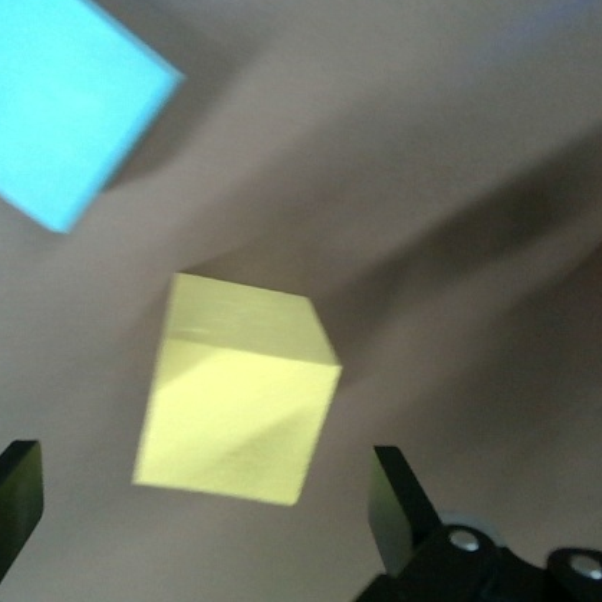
Input: To approach the light blue cube at pixel (22, 81) from the side away from the yellow block at pixel (247, 365), do I come in from the left or right, in the camera view? Answer in JSON.
Output: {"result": "left"}
Input: If the light blue cube at pixel (22, 81) is handed over to where the yellow block at pixel (247, 365) sits, which way does it travel in the image, right or left? Answer in JSON.
Output: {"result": "right"}
